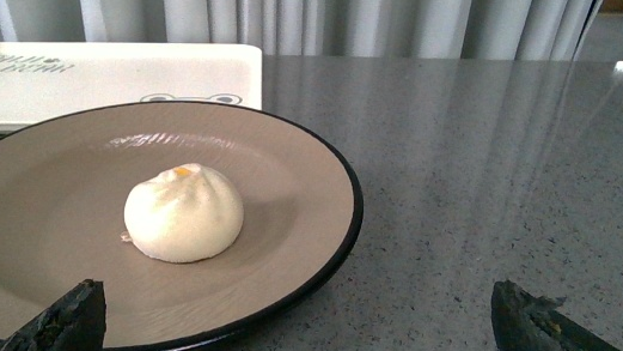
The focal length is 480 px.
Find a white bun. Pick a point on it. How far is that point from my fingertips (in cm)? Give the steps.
Where the fingertips would meet: pixel (286, 295), depth ≈ 10.0 cm
White bun: pixel (184, 213), depth ≈ 22.6 cm
Forward = object depth - fingertip depth = 22.6 - 10.0 = 12.6 cm
Right of the fingertips ≈ -3.8 cm
Down from the fingertips ≈ -1.0 cm
Total distance = √(forward² + right² + down²) = √(12.6² + (-3.8)² + (-1.0)²) = 13.2 cm
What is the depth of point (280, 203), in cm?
27.9
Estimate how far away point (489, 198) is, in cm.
33.5
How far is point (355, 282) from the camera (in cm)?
25.6
